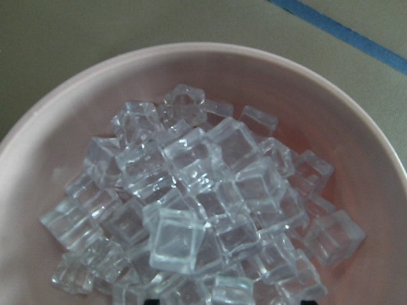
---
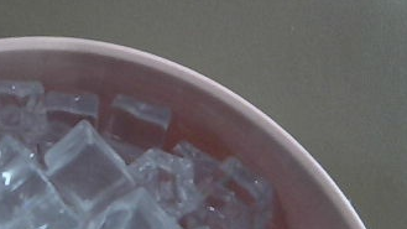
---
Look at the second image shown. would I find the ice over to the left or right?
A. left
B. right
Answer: A. left
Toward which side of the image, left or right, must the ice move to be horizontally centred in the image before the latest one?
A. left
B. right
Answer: A. left
